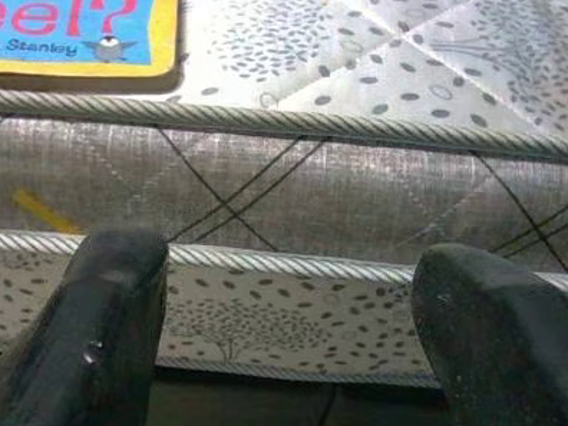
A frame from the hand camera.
the surface at (567,40) observed depth: 33.0 cm
3D dist the surface at (241,276) to the surface at (442,36): 17.0 cm
the surface at (32,235) to the surface at (71,147) dist: 5.6 cm
the surface at (71,30) to the surface at (567,40) straight line: 26.7 cm
camera depth of the surface at (241,276): 30.7 cm
viewer distance to the surface at (71,30): 29.5 cm
depth at the surface at (71,147): 27.2 cm
